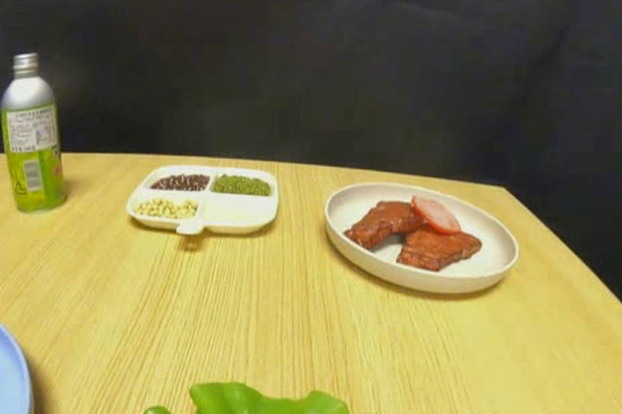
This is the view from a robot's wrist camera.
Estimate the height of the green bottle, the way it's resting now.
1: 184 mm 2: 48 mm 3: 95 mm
1
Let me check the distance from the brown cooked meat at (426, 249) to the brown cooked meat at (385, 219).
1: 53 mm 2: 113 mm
1
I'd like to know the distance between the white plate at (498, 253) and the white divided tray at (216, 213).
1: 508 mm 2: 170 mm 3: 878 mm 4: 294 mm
4
